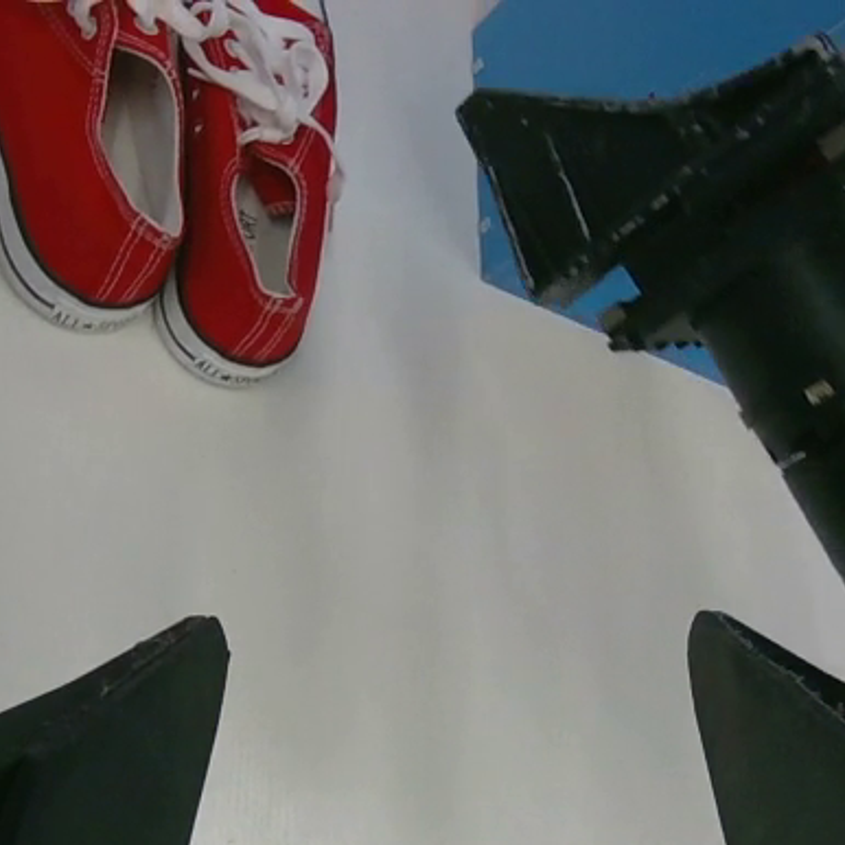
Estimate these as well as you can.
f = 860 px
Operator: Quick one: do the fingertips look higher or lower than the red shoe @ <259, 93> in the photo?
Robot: lower
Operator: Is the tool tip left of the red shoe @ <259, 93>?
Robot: no
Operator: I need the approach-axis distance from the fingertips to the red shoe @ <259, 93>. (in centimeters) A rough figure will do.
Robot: 30
